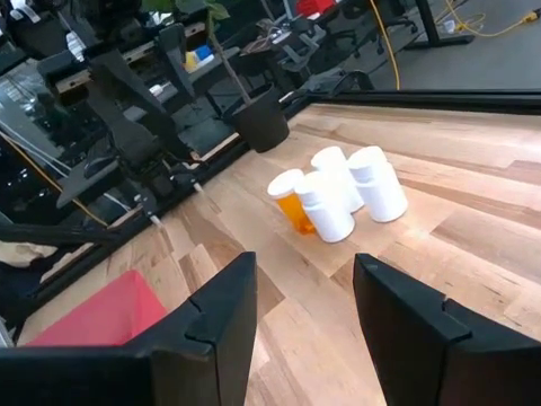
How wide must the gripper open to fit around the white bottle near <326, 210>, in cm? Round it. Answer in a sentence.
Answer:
The white bottle near <326, 210> has a width of 3 cm.
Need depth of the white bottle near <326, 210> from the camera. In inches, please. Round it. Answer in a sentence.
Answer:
Along the camera's viewing axis, the white bottle near <326, 210> is 15 in out.
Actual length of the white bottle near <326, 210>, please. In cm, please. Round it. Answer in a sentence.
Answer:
At full length, the white bottle near <326, 210> measures close to 8 cm.
